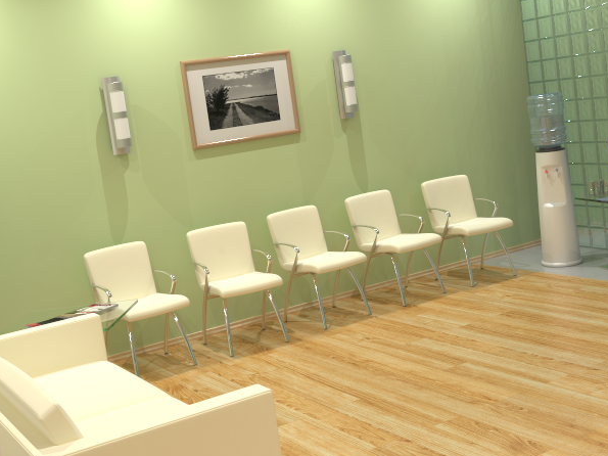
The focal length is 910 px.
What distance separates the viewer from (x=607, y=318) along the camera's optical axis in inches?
247

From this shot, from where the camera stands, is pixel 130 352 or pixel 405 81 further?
pixel 405 81

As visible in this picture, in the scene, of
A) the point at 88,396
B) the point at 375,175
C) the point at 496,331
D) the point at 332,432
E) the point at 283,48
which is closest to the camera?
the point at 88,396

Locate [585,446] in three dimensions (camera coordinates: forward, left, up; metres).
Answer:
(4.29, -1.31, -1.01)

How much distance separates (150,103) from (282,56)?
124 cm

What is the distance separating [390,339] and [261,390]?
10.5 ft

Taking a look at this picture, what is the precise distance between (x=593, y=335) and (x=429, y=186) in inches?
99.2

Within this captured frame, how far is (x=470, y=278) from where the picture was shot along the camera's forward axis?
7.71 m

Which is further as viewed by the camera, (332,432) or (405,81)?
(405,81)

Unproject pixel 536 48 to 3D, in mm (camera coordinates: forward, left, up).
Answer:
(8719, -2234, 1722)

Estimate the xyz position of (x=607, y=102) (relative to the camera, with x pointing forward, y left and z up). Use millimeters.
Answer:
(8072, -2683, 1109)

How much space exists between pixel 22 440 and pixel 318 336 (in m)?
3.80

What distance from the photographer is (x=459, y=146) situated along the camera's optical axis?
8.51 meters

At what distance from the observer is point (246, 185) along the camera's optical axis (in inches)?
290

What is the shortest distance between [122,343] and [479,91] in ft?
13.5

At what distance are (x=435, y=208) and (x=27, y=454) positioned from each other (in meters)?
5.40

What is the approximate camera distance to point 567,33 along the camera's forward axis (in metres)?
8.35

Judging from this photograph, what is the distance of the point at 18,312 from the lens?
6476mm

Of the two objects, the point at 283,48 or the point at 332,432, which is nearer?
the point at 332,432

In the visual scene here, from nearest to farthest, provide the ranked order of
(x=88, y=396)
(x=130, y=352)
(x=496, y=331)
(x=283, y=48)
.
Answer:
(x=88, y=396)
(x=496, y=331)
(x=130, y=352)
(x=283, y=48)

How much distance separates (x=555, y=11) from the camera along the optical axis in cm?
843

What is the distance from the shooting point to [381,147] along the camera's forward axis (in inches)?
317

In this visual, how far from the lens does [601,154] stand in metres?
8.28
